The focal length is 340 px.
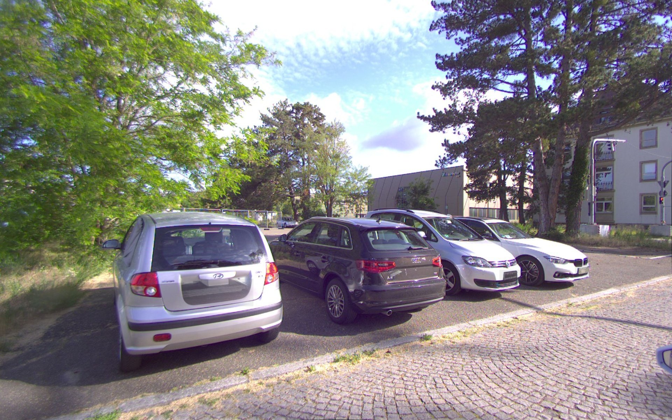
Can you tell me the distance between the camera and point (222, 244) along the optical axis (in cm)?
479

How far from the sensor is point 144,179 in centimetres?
660

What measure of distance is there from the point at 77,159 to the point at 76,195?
3.16 ft

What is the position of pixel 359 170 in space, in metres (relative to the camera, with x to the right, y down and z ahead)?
(2.74, -5.25, 45.36)

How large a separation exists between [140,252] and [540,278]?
852cm

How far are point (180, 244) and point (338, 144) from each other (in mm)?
42931

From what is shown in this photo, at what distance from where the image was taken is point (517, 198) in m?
46.4

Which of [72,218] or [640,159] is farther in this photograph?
[640,159]

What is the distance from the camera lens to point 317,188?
55455mm

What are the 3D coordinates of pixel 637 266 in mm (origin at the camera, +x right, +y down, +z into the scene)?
(9166, 1579, 10558)

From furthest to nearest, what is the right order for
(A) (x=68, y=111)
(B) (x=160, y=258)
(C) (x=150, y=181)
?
(C) (x=150, y=181), (A) (x=68, y=111), (B) (x=160, y=258)

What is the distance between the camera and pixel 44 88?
15.7ft

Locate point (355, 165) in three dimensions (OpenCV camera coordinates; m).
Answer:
(2.21, -6.05, 46.20)

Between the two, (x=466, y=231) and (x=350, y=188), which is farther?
(x=350, y=188)

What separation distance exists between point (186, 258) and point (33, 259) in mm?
5429

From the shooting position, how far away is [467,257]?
21.5 feet

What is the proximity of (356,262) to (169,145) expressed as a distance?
637cm

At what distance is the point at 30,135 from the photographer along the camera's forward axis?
7443mm

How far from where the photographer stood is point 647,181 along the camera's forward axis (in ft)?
125

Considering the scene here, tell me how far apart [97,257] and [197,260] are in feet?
15.5

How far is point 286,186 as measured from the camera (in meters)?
49.8

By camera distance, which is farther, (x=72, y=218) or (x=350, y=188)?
(x=350, y=188)

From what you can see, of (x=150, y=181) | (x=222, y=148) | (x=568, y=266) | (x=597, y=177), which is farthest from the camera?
(x=597, y=177)
